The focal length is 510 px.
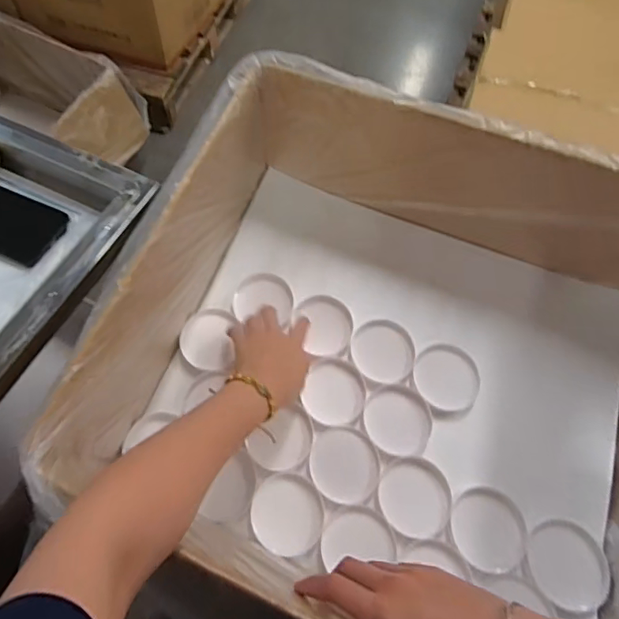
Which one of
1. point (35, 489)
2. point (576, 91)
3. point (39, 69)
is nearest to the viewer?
point (35, 489)

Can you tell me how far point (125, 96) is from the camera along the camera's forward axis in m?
1.278

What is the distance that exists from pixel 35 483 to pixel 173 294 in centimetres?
23.1

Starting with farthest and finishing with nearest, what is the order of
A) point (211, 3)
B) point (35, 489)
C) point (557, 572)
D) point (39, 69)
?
point (211, 3)
point (39, 69)
point (557, 572)
point (35, 489)

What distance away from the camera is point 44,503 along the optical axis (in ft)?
1.310

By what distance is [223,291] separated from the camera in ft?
2.252

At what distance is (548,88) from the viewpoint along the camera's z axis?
119.5 centimetres

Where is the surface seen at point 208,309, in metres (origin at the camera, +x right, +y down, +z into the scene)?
(-0.133, -0.005, 0.667)

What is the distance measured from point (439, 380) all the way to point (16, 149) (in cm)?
59.5

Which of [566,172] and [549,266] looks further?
[549,266]

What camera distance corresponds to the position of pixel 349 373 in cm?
65.3

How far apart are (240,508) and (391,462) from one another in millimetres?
174

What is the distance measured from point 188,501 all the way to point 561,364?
49.5 cm

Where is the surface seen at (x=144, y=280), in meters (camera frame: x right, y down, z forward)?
(-0.157, -0.030, 0.477)

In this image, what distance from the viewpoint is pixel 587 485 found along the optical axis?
25.08 inches

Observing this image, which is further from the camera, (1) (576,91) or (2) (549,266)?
(1) (576,91)

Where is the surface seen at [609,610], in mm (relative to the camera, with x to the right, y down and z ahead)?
(289, 284, 572)

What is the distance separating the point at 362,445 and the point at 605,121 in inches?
40.51

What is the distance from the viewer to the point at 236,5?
185.1 centimetres

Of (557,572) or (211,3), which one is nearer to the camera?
(557,572)

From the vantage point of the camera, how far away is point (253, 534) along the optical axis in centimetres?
58.7

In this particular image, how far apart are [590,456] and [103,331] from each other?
560mm

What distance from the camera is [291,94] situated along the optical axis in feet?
1.804
